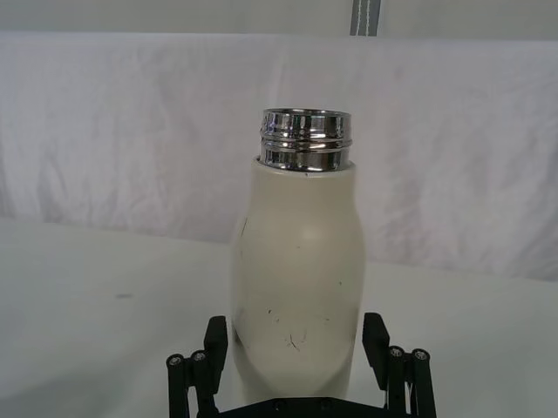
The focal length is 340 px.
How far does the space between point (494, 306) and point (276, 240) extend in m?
0.374

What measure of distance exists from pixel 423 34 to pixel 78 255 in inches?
28.14

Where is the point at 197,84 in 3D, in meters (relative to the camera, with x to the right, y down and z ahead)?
(-0.131, -0.200, 0.527)

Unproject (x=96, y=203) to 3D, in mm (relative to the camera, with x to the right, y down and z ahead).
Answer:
(-346, -21, 635)

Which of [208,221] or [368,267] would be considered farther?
[208,221]

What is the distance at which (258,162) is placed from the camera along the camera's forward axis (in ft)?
0.517

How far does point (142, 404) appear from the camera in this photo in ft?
0.869

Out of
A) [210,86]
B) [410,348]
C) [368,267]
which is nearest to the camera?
[410,348]

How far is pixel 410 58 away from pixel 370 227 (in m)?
0.253

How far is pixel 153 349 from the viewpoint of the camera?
0.320 m

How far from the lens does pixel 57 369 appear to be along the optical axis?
0.964ft

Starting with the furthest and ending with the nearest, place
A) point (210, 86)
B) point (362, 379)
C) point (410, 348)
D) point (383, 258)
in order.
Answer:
point (383, 258), point (210, 86), point (410, 348), point (362, 379)

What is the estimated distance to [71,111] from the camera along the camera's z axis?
0.582 metres

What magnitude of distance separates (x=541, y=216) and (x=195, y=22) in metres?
0.748

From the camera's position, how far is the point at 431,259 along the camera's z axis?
55.4 cm

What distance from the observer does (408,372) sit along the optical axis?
146mm

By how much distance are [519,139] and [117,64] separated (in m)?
0.612

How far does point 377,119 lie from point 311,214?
0.395 metres

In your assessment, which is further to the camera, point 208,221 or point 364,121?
point 208,221

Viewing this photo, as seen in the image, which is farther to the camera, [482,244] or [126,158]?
[126,158]

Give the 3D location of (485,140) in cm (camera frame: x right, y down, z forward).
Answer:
(28.8, -10.5, 48.4)

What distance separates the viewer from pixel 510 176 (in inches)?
19.42

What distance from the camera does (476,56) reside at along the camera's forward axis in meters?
0.457
